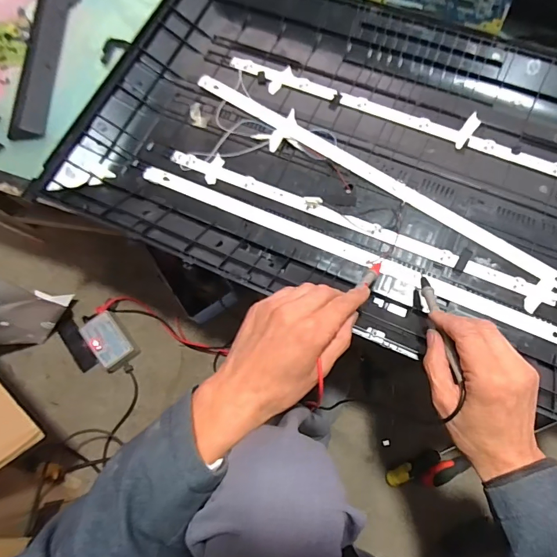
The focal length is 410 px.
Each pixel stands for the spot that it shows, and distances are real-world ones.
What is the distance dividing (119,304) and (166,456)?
56.3cm

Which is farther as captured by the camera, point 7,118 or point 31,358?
point 31,358

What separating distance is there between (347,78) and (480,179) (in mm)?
226

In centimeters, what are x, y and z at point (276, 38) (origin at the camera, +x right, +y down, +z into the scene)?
(0.0, -33.8, 58.1)

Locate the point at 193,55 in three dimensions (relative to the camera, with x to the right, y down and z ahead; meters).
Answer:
(-0.114, -0.314, 0.597)

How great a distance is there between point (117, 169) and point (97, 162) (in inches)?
0.95

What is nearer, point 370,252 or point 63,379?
point 370,252

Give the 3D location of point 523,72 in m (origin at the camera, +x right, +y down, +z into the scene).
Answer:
(0.306, -0.257, 0.473)

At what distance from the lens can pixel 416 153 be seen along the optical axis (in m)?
0.49

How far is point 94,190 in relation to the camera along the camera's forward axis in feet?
1.79

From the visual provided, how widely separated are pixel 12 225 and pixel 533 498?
94.7 cm

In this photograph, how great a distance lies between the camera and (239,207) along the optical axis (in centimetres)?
51.4

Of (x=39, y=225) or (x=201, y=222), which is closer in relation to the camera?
(x=201, y=222)

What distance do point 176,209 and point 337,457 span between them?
19.11 inches

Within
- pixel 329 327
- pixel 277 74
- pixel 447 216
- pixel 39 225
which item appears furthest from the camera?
pixel 39 225

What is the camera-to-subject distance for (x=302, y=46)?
56.7 centimetres

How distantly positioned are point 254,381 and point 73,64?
21.17 inches

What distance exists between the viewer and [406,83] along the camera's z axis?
525mm

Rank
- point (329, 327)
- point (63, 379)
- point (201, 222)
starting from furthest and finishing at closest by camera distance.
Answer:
1. point (63, 379)
2. point (201, 222)
3. point (329, 327)

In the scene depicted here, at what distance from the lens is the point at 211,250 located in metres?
0.48

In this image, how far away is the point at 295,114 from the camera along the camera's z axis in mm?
541

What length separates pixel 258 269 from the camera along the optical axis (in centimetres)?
46.4

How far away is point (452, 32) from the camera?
0.50 meters
